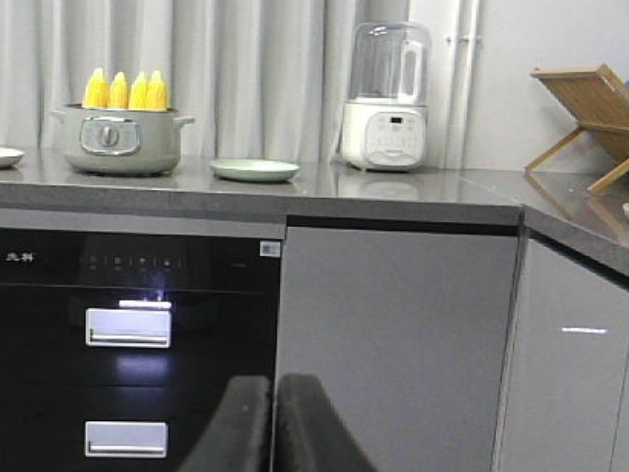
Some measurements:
### How far is the spot at pixel (x=626, y=379) away from the worktop seen at (x=400, y=195)? Round it.
around 0.6 m

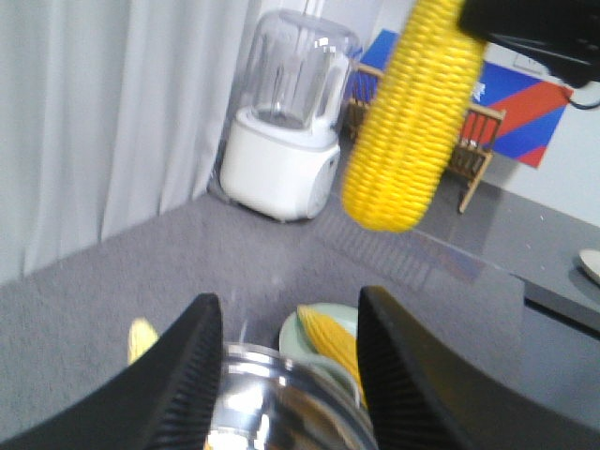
### How far is the spot at pixel (x=522, y=213) away from the white blender seen at (x=286, y=131)? Round it.
around 0.8 m

